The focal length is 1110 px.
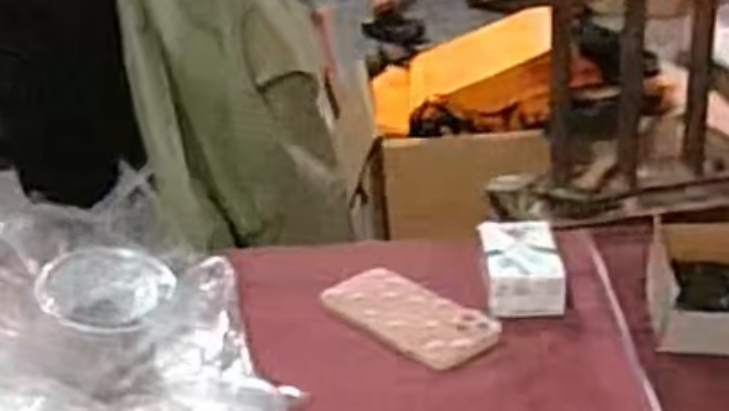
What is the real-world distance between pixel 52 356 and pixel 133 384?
7.3 centimetres

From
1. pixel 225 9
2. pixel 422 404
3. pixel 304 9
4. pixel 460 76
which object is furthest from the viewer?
pixel 460 76

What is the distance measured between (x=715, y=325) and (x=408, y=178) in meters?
0.859

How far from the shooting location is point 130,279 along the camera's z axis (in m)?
0.957

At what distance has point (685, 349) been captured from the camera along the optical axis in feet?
3.286

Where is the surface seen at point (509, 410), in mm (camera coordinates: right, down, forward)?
(113, 162, 917)

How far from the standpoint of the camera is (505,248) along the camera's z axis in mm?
1117

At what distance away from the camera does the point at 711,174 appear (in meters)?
1.748

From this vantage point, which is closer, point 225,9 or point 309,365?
point 309,365

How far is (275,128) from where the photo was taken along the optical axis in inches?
57.57

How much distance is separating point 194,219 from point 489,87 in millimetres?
702

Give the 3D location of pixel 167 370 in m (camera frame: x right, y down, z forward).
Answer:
(-0.163, 0.137, 0.917)

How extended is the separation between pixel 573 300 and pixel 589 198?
666 millimetres

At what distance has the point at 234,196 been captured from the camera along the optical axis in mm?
1493

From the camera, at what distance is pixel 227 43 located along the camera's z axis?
143.5 centimetres

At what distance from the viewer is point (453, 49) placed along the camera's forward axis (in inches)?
84.67

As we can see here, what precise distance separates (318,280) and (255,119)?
0.394m

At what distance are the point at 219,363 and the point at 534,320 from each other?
0.966 feet

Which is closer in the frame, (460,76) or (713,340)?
(713,340)

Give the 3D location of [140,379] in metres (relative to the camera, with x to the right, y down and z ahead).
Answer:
(-0.183, 0.142, 0.901)

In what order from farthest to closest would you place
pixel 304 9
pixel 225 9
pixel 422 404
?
pixel 304 9 → pixel 225 9 → pixel 422 404

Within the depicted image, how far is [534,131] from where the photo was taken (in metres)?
1.933

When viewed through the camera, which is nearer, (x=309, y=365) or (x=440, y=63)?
(x=309, y=365)
